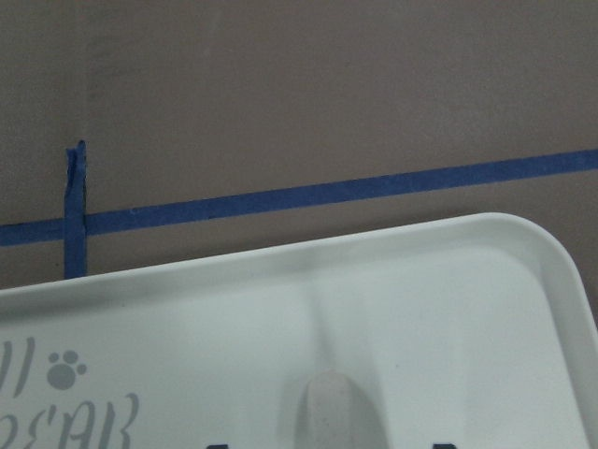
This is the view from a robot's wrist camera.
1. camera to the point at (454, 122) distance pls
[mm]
Around 207 mm
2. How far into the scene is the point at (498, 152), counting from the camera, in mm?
Around 204 mm
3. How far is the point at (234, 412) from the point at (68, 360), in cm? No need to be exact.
Around 7 cm
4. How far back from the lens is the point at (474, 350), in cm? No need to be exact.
Around 18 cm
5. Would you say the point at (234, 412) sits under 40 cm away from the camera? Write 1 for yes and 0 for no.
1
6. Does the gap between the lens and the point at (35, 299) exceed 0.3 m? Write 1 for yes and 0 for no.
0
